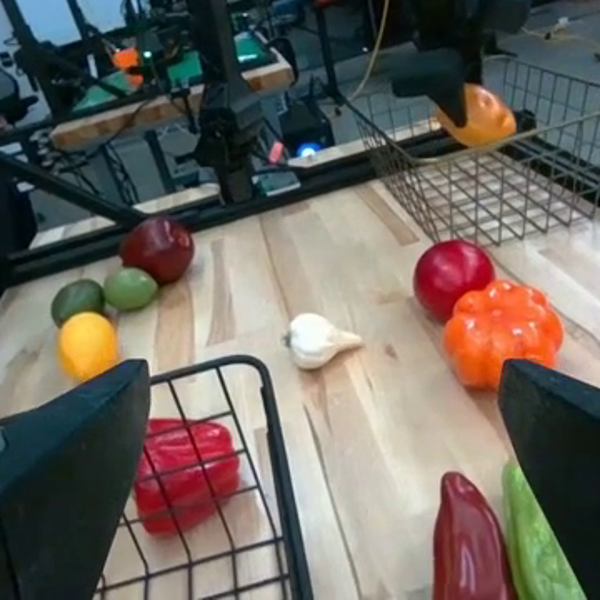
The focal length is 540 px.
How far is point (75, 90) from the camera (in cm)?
189.8
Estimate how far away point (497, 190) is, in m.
0.66
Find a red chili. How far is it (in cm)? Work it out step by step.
Pixel: (477, 530)
Edge pixels: (434, 535), (500, 535)
Size in the image = 500 - 434 = 66 px
Actual size ~ 3.4 cm
Depth = focal length * actual size / size in the image = 540 * 3.4 / 66 = 27.8 cm
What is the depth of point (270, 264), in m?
0.64
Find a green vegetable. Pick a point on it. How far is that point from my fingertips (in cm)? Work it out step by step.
Where the fingertips would meet: at (338, 387), depth ~ 10.9 cm
Green vegetable: at (129, 284), depth ~ 59.8 cm
Forward = object depth - fingertip depth = 59.8 - 10.9 = 48.9 cm
Right of the fingertips ~ -18.4 cm
Down from the fingertips ~ -3.0 cm
Total distance = sqrt(forward**2 + right**2 + down**2) = sqrt(48.9**2 + (-18.4)**2 + (-3.0)**2) = 52.3 cm
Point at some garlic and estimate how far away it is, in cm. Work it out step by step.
Pixel: (314, 340)
Edge pixels: (308, 314), (331, 358)
Size in the image = sqrt((331 - 308)**2 + (358 - 314)**2) = 50 px
Actual size ~ 4.2 cm
Depth = focal length * actual size / size in the image = 540 * 4.2 / 50 = 45.4 cm
